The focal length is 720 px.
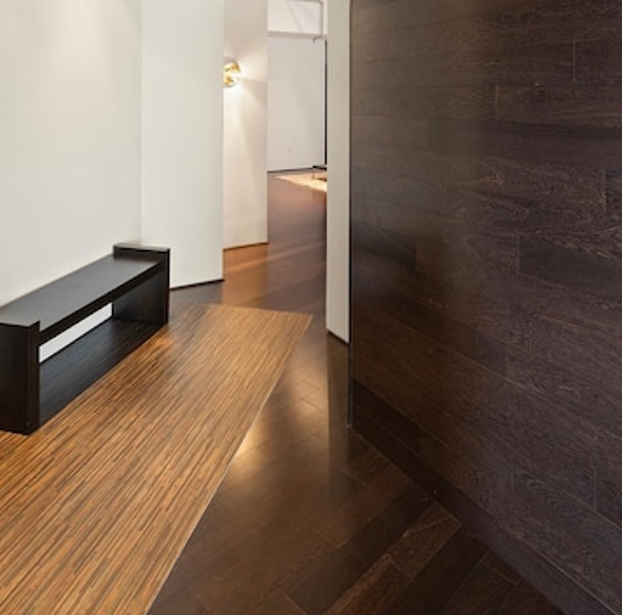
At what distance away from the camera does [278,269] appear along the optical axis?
701cm

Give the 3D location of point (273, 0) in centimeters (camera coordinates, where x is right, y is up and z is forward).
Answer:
(-71, 581, 1340)

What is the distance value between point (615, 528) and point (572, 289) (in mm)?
644

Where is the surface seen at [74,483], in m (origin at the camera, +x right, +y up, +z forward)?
(-0.97, -0.71, 2.98)

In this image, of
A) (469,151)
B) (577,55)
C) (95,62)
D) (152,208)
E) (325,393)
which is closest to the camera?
(577,55)

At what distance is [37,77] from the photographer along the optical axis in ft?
13.5

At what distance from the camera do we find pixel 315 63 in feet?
52.2

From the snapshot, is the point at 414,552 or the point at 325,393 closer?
the point at 414,552

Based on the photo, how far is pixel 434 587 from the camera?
2.28 metres

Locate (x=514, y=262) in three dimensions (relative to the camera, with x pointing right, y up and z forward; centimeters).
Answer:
(63, 14, 224)

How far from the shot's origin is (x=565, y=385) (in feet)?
6.80

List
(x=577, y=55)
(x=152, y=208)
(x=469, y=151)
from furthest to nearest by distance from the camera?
(x=152, y=208)
(x=469, y=151)
(x=577, y=55)

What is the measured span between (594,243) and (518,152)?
0.41 meters

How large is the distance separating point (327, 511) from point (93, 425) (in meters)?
1.40

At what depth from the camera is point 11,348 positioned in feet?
11.2

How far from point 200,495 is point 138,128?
3.71m

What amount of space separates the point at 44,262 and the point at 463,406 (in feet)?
9.58

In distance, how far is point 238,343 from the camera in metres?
4.83

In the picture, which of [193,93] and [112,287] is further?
[193,93]

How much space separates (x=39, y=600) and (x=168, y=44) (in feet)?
15.4

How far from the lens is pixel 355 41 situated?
3.12 meters

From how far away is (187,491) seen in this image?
2.90 meters

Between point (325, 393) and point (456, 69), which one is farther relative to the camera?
point (325, 393)
